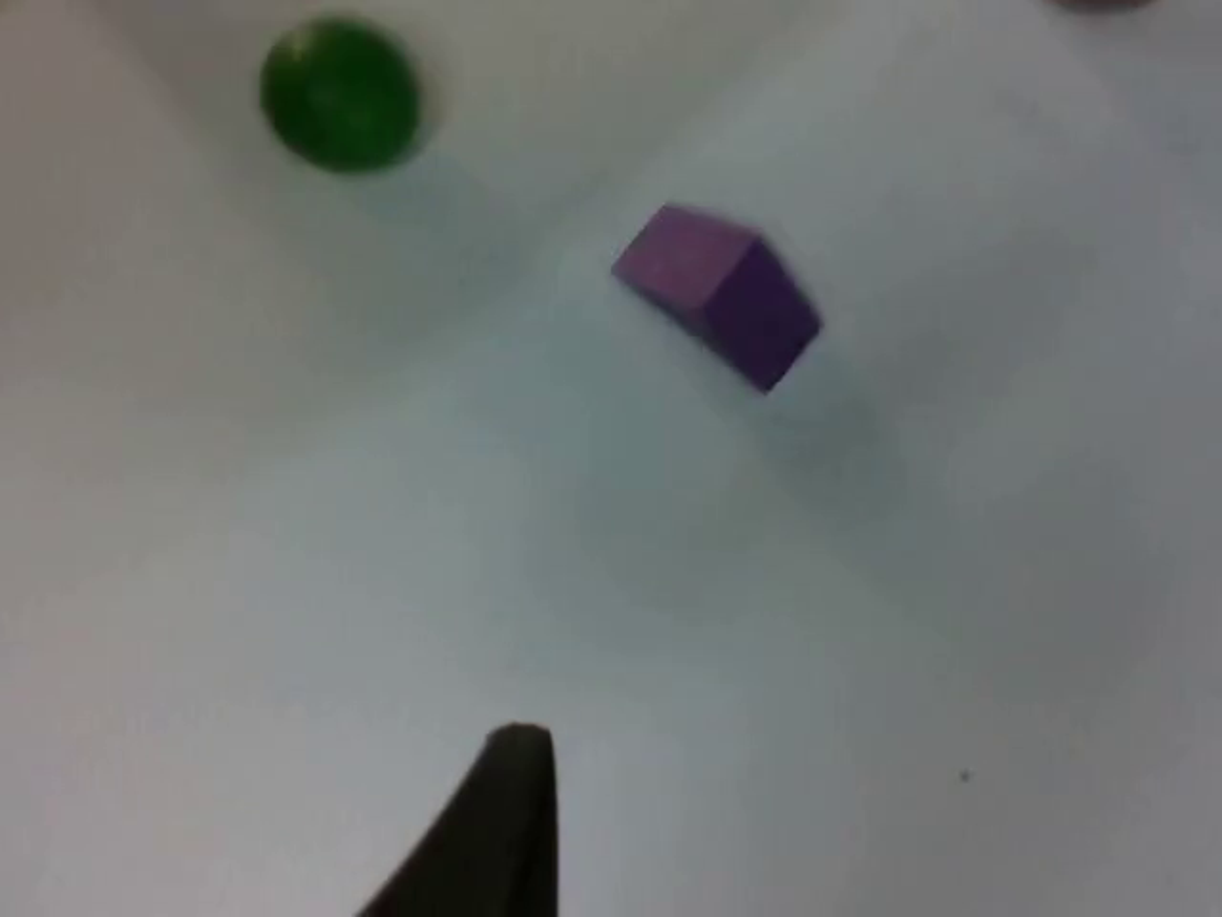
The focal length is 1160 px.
**Question:** The block at (707, 268): how long?
**Answer:** 5.8cm

**Question:** What's the minimum gripper opening that fits around the block at (707, 268)?
**Answer:** 3.1cm

